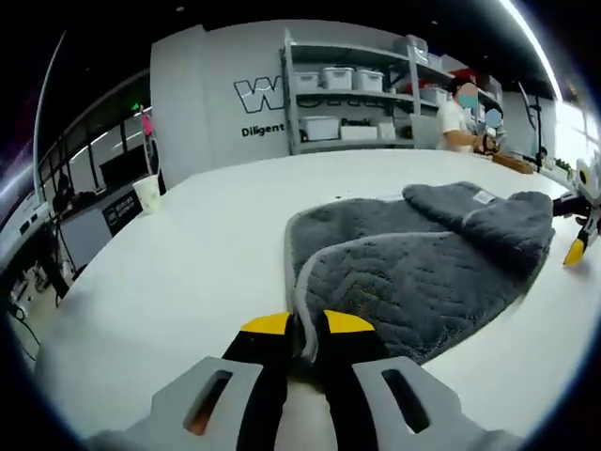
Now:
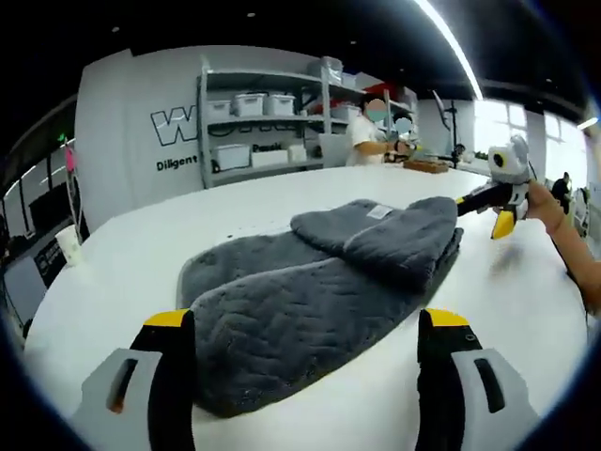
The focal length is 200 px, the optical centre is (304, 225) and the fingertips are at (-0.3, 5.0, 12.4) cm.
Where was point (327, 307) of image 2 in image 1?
[452, 278]
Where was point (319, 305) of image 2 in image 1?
[445, 275]
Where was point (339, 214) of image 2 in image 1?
[448, 192]
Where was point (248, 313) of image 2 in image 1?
[380, 273]
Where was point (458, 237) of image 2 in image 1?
[552, 235]
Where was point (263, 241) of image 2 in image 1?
[379, 205]
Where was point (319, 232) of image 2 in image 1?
[435, 204]
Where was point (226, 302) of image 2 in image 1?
[353, 260]
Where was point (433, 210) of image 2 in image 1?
[535, 204]
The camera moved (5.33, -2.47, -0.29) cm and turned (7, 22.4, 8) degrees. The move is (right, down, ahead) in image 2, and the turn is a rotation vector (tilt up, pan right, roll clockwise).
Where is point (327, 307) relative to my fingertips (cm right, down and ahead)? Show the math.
Same point in image 1: (452, 278)
Lens distortion: too large to triangulate
Estimated depth ≈ 16.8 cm
Right of the camera ≈ 2.0 cm
Down from the camera ≈ 7.4 cm
From the fingertips = (right, down, depth) - fingertips = (2.0, 7.4, 16.8) - (-0.3, 5.0, 12.4) = (2.3, 2.4, 4.4) cm
Between the fingers? no
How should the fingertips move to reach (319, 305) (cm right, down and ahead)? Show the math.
Same point in image 1: (445, 275)
Lens distortion: too large to triangulate
Estimated depth ≈ 17.1 cm
Right of the camera ≈ 1.4 cm
Down from the camera ≈ 7.3 cm
From the fingertips = (right, down, depth) - fingertips = (1.4, 7.3, 17.1) - (-0.3, 5.0, 12.4) = (1.7, 2.3, 4.7) cm
Between the fingers? no
